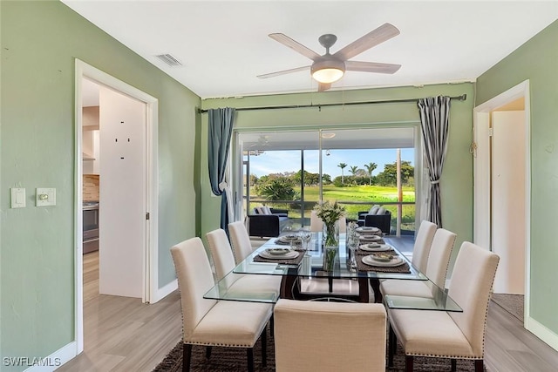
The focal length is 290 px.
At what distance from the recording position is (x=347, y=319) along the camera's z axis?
1066 millimetres

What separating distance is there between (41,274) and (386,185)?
12.7 ft

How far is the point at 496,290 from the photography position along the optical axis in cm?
353

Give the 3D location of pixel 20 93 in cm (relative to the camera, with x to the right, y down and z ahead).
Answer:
(-163, -58, 186)

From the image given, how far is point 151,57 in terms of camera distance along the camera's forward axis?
307 centimetres

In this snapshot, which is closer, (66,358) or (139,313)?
(66,358)

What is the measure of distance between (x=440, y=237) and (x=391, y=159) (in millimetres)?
1889

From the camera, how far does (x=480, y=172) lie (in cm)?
360

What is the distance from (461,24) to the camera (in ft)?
8.02

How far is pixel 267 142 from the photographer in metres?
4.58

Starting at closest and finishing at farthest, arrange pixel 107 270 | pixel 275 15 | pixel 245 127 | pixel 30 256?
1. pixel 30 256
2. pixel 275 15
3. pixel 107 270
4. pixel 245 127

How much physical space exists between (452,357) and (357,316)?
96cm

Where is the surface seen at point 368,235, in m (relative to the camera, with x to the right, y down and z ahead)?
(0.96, 0.54, 3.17)

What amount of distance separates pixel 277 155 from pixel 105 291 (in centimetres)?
288

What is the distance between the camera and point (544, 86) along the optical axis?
250cm

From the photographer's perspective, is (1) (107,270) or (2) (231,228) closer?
(2) (231,228)

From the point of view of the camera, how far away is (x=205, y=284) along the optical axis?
2.01 metres

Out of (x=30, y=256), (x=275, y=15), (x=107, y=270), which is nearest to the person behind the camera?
(x=30, y=256)

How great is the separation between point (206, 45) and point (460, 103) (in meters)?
3.16

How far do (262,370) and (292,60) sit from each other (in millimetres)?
2847

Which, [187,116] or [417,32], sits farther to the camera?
[187,116]

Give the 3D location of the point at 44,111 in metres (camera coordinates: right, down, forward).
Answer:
(-1.61, -0.51, 2.02)

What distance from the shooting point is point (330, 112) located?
410 centimetres
